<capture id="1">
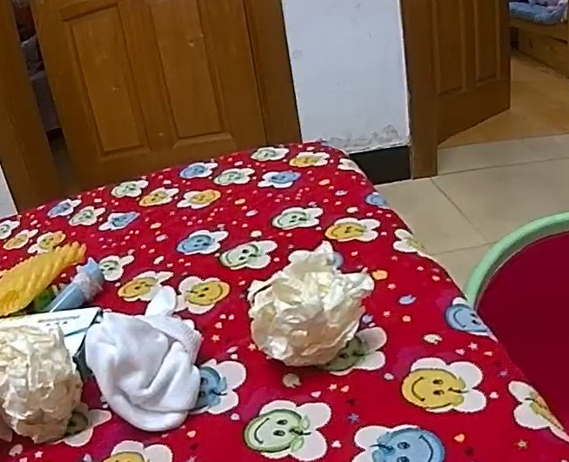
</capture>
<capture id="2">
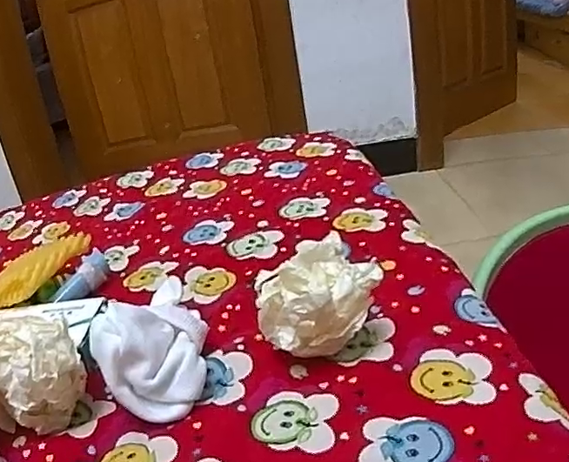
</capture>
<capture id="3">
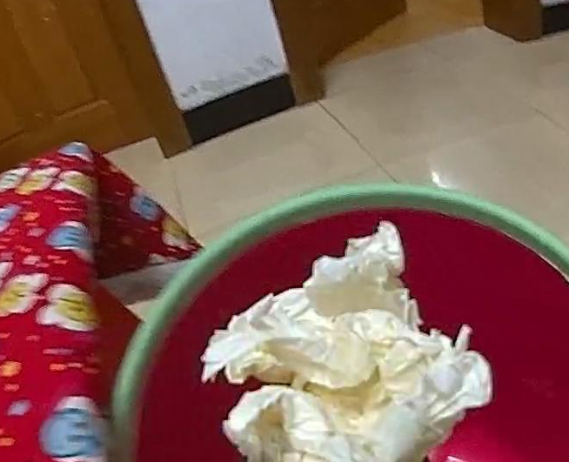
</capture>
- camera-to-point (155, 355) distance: 0.3 m
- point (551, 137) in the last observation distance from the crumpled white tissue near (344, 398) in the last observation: 1.4 m
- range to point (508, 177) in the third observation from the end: 1.7 m
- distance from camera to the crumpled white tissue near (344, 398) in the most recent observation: 0.1 m
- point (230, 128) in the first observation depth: 1.9 m
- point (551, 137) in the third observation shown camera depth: 1.3 m
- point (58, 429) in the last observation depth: 0.2 m
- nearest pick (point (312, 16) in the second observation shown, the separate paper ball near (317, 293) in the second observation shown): The separate paper ball near (317, 293) in the second observation shown
